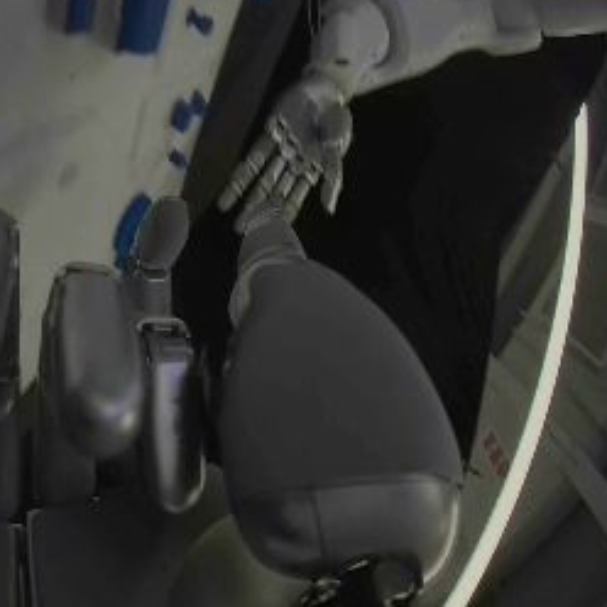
**Tell me the distance between the camera and pixel (x=209, y=59). Reply in plain English.**
The estimated depth of pixel (x=209, y=59) from the camera is 30.7 centimeters.

**How far does the camera sit from pixel (x=126, y=160)? Reply in plain English.**
Seen from the camera, pixel (x=126, y=160) lies at a depth of 24.1 centimeters.

**Which has the larger distance to the camera, pixel (x=42, y=260) or pixel (x=55, y=128)? Reply in plain English.**
Of pixel (x=42, y=260) and pixel (x=55, y=128), the one farther from the camera is pixel (x=42, y=260).

**Depth to pixel (x=33, y=231), please. Reply in plain English.**
Relative to the camera, pixel (x=33, y=231) sits at a depth of 15.7 centimeters.

